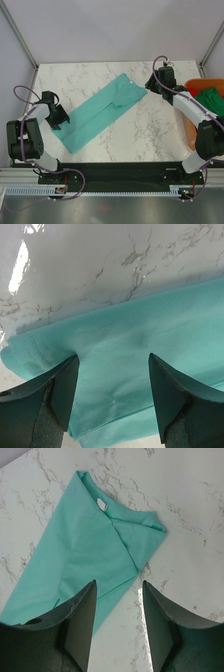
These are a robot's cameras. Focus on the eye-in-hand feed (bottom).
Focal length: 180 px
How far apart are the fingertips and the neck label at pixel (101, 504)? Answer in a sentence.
The distance separating the neck label at pixel (101, 504) from the fingertips is 0.214 metres.
